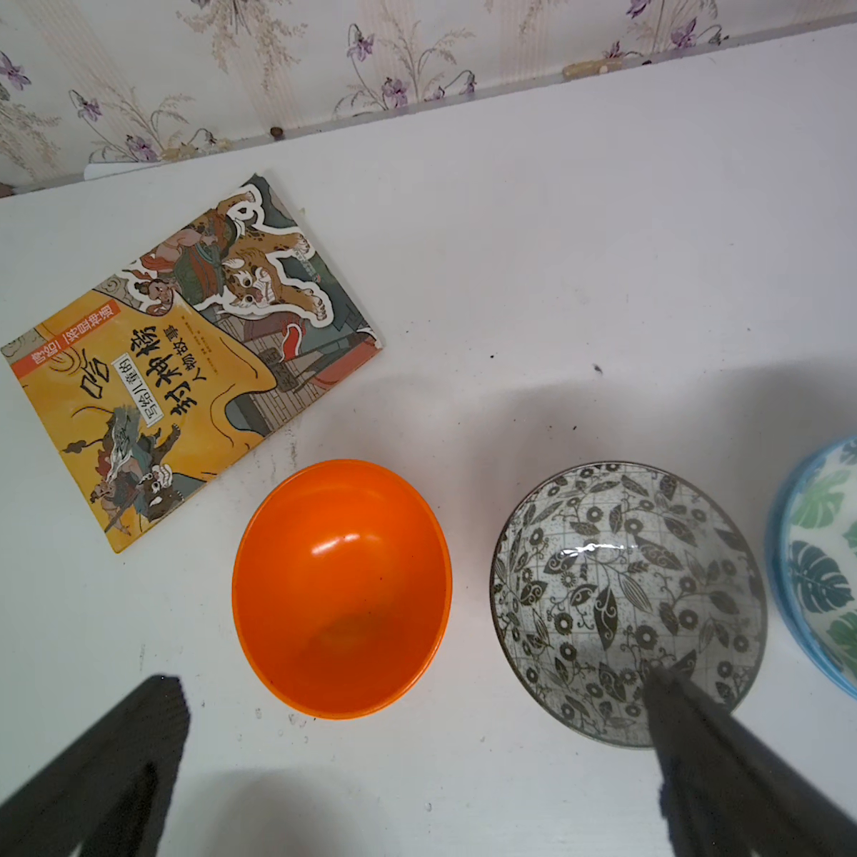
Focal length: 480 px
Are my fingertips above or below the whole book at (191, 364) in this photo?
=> The fingertips appear below the whole book at (191, 364) in the photo.
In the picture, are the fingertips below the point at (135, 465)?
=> Yes.
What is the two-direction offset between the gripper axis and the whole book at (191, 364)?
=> Go 16.4 cm left and 3.6 cm down.
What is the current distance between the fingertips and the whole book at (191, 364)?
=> 31.9 cm from the fingertips.
